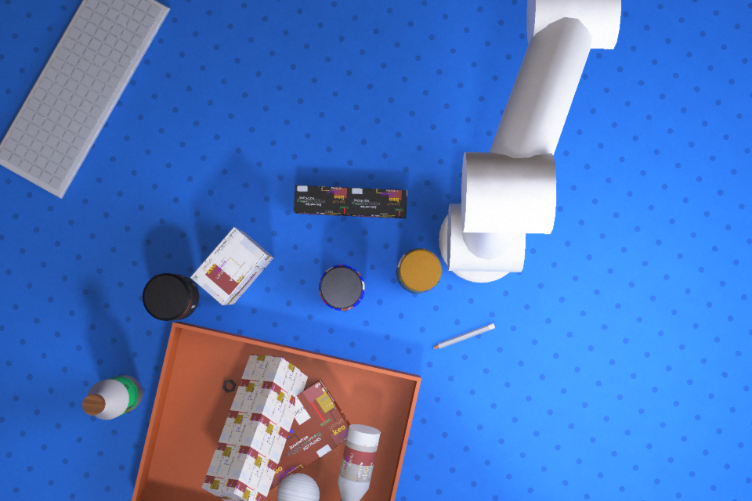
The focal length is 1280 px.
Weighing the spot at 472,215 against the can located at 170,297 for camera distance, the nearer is the spot at 472,215.
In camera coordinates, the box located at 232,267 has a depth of 1.9 m.
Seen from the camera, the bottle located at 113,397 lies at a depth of 1.9 m.
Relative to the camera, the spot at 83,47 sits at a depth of 2.1 m.
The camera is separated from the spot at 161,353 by 2.1 m.
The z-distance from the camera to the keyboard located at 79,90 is 2.1 m.
